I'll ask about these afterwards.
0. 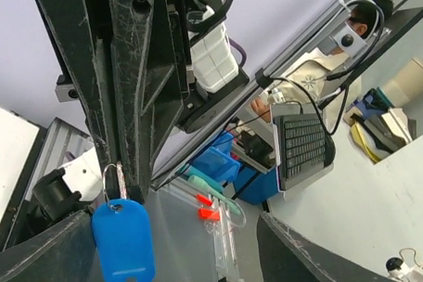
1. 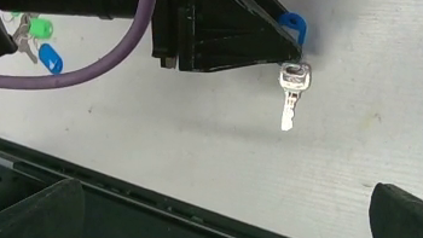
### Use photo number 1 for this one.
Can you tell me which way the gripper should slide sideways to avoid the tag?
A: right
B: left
B: left

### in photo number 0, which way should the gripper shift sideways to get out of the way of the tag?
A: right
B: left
A: right

